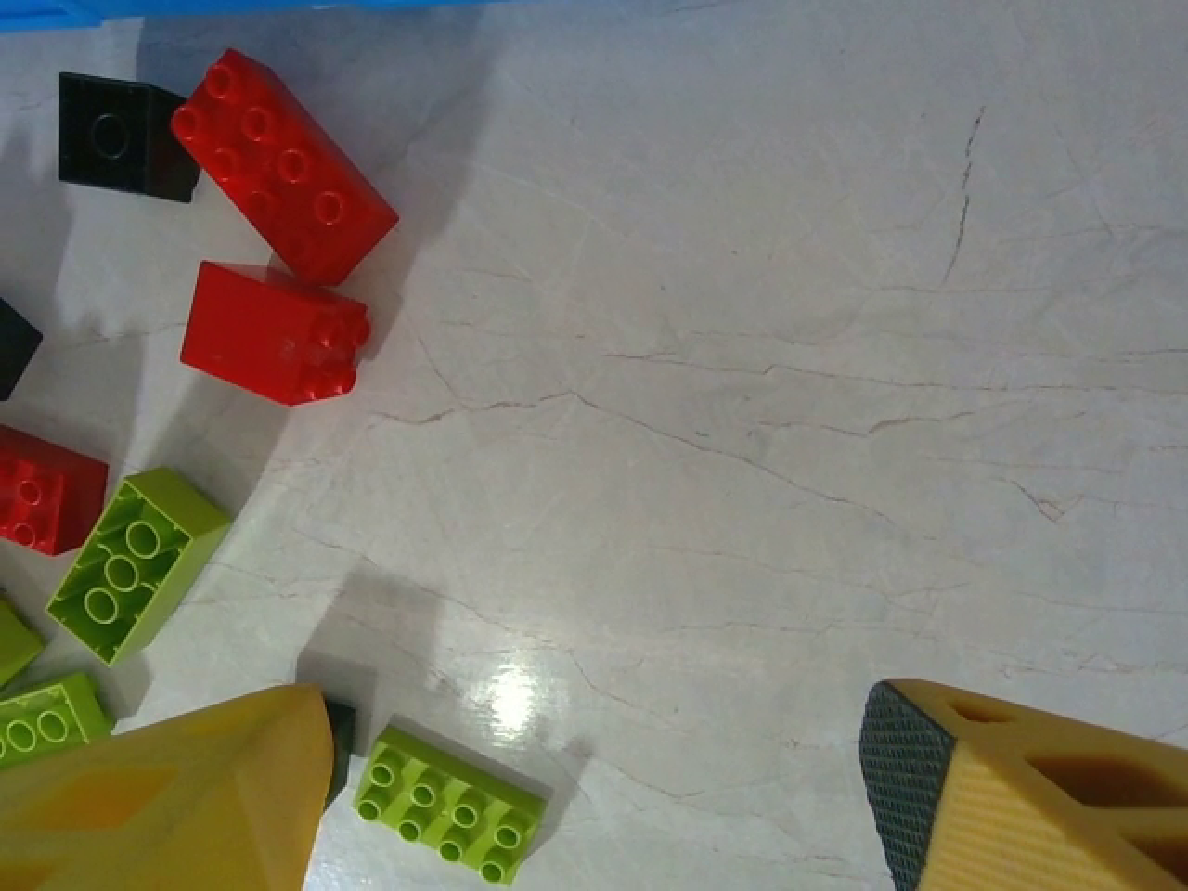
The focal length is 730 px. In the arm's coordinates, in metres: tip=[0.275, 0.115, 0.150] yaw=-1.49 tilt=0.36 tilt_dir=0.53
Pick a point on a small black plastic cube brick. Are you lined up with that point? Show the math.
Small black plastic cube brick: at (117, 143)
Spot straight below the gripper: (665, 500)
Error right in the image ≈ -0.165 m
Error up in the image ≈ 0.111 m
Image right, in the arm's axes = (cos(yaw), sin(yaw)) = (cos(-1.49), sin(-1.49)) = (0.081, -0.997)
Image up, in the arm's axes = (-sin(yaw), cos(yaw)) = (0.997, 0.081)
Move = error right * image right + error up * image up = -0.165 * (0.081, -0.997) + 0.111 * (0.997, 0.081) = (0.097, 0.173) m
Target = tip + move = (0.275, 0.115) + (0.097, 0.173) = (0.372, 0.288) m
Length of the move = sqrt(0.097^2 + 0.173^2) = 0.198 m
Lined up (within 0.02 m)? 0.198 >= 0.02, so no
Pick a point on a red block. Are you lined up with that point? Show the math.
Red block: at (249, 134)
Spot straight below the gripper: (665, 500)
Error right in the image ≈ -0.119 m
Error up in the image ≈ 0.110 m
Image right, in the arm's axes = (cos(yaw), sin(yaw)) = (cos(-1.49), sin(-1.49)) = (0.081, -0.997)
Image up, in the arm's axes = (-sin(yaw), cos(yaw)) = (0.997, 0.081)
Move = error right * image right + error up * image up = -0.119 * (0.081, -0.997) + 0.110 * (0.997, 0.081) = (0.100, 0.128) m
Target = tip + move = (0.275, 0.115) + (0.100, 0.128) = (0.375, 0.243) m
Length of the move = sqrt(0.100^2 + 0.128^2) = 0.162 m
Lined up (within 0.02 m)? 0.162 >= 0.02, so no
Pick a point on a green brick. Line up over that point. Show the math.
Green brick: at (56, 715)
Spot straight below the gripper: (665, 500)
Error right in the image ≈ -0.230 m
Error up in the image ≈ -0.088 m
Image right, in the arm's axes = (cos(yaw), sin(yaw)) = (cos(-1.49), sin(-1.49)) = (0.081, -0.997)
Image up, in the arm's axes = (-sin(yaw), cos(yaw)) = (0.997, 0.081)
Move = error right * image right + error up * image up = -0.230 * (0.081, -0.997) + (-0.088) * (0.997, 0.081) = (-0.106, 0.222) m
Target = tip + move = (0.275, 0.115) + (-0.106, 0.222) = (0.169, 0.337) m
Length of the move = sqrt((-0.106)^2 + 0.222^2) = 0.246 m
Lined up before the move (within 0.02 m)? 0.246 >= 0.02, so no
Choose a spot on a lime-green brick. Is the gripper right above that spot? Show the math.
Lime-green brick: at (158, 529)
Spot straight below the gripper: (665, 500)
Error right in the image ≈ -0.166 m
Error up in the image ≈ -0.011 m
Image right, in the arm's axes = (cos(yaw), sin(yaw)) = (cos(-1.49), sin(-1.49)) = (0.081, -0.997)
Image up, in the arm's axes = (-sin(yaw), cos(yaw)) = (0.997, 0.081)
Move = error right * image right + error up * image up = -0.166 * (0.081, -0.997) + (-0.011) * (0.997, 0.081) = (-0.024, 0.165) m
Target = tip + move = (0.275, 0.115) + (-0.024, 0.165) = (0.251, 0.280) m
Length of the move = sqrt((-0.024)^2 + 0.165^2) = 0.167 m
Lined up (within 0.02 m)? 0.167 >= 0.02, so no
